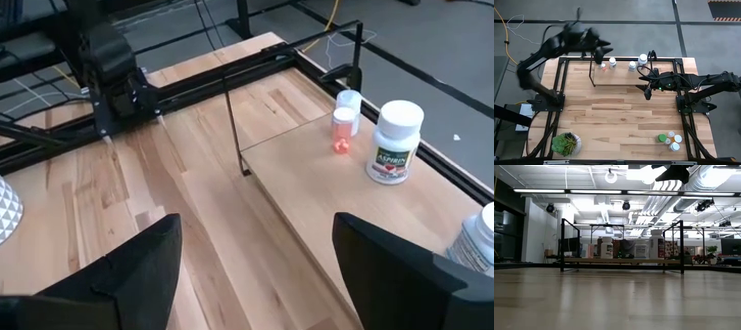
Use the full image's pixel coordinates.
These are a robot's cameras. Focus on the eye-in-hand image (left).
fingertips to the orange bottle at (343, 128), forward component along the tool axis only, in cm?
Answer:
33.5 centimeters more.
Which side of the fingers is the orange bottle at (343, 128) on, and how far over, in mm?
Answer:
I'd say 137 millimeters right.
